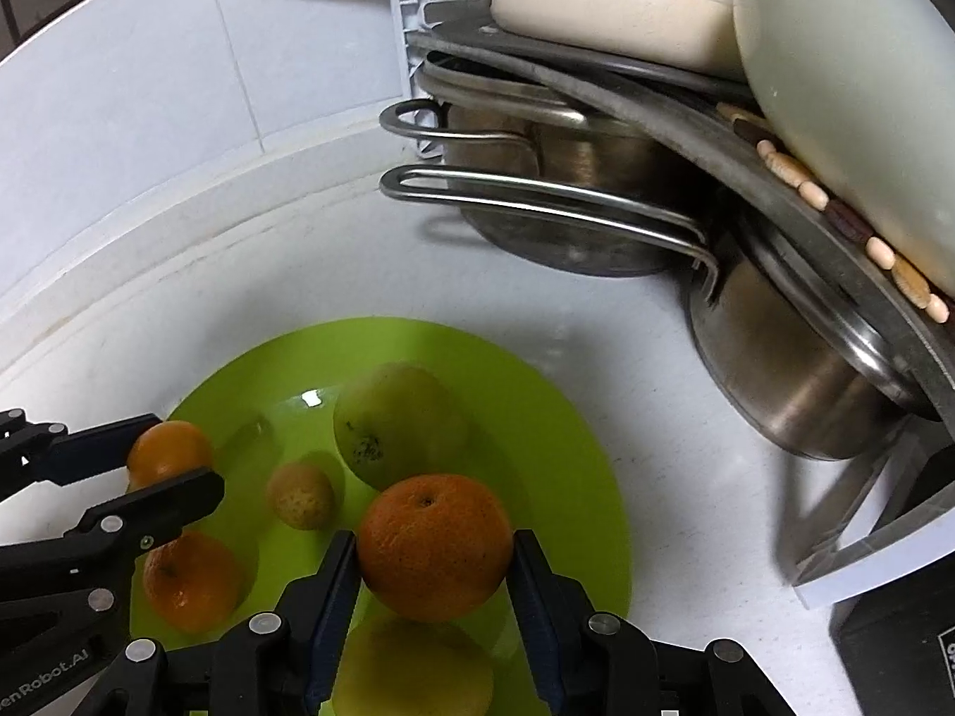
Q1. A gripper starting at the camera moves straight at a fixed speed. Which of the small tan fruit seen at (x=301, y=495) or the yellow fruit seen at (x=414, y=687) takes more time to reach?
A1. the small tan fruit

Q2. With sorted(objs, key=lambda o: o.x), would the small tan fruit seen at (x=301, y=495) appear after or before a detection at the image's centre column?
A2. before

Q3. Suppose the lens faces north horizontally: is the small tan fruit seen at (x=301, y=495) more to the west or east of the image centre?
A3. west

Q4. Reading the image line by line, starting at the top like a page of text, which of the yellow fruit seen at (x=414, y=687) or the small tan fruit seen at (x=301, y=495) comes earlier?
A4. the small tan fruit

